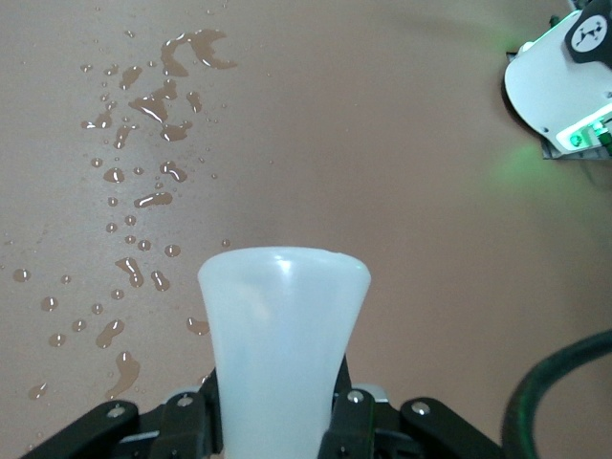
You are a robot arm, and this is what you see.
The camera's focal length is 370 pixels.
### Depth reading at the sauce bottle @ (283, 345)? I need it in centimetres.
It's about 11.6 centimetres away.

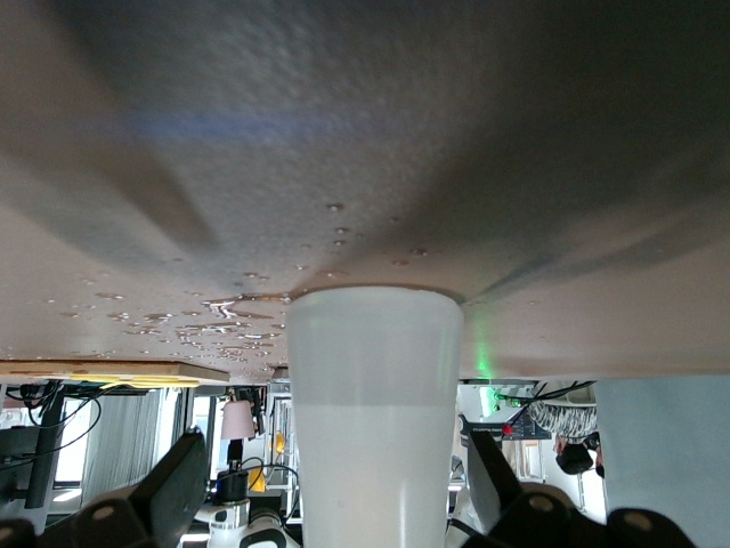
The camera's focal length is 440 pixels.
### Depth reading at the bottle @ (371, 411)? I need it in centimetres.
It's about 14.7 centimetres away.

